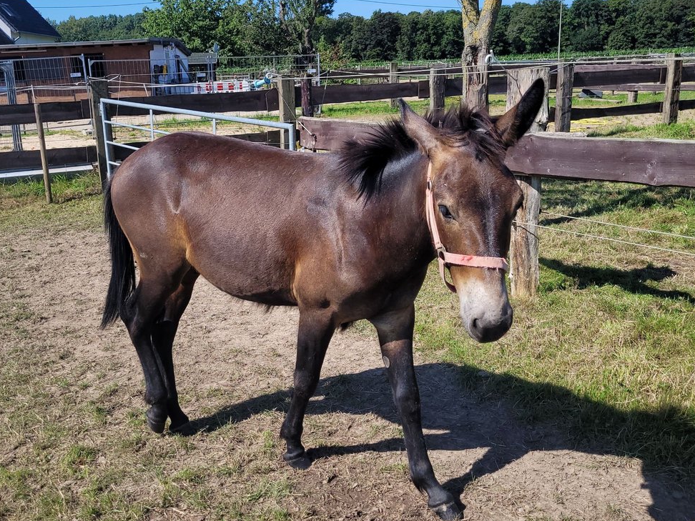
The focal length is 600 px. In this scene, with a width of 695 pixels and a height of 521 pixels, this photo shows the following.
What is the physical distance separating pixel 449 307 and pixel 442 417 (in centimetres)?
166

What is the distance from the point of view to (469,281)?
2.39 m

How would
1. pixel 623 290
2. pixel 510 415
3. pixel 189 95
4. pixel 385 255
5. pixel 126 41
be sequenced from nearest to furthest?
pixel 385 255, pixel 510 415, pixel 623 290, pixel 189 95, pixel 126 41

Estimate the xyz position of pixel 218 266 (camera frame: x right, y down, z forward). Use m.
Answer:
(-0.74, 0.03, 3.44)

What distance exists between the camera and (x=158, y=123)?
1806 centimetres

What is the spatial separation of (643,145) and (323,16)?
167 feet

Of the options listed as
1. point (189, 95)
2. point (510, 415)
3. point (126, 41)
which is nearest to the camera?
point (510, 415)

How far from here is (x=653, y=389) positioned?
379 cm

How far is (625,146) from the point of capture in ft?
14.7

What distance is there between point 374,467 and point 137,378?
6.72ft

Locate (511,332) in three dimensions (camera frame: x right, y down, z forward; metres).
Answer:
(1.32, 0.58, 4.80)

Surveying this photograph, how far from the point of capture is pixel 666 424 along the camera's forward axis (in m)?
3.49

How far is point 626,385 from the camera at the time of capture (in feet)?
12.8

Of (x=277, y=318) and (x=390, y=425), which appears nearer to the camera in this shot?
(x=390, y=425)

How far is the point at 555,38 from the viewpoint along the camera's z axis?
4122 centimetres

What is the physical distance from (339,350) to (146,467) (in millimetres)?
1998

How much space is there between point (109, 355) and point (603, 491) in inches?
149

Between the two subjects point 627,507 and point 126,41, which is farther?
point 126,41

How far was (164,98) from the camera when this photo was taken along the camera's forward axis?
418 inches

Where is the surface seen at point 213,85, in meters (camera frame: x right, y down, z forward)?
(-5.84, -7.63, 26.41)

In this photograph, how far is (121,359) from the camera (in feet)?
15.8

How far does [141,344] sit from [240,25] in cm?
5088

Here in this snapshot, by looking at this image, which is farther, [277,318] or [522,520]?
[277,318]
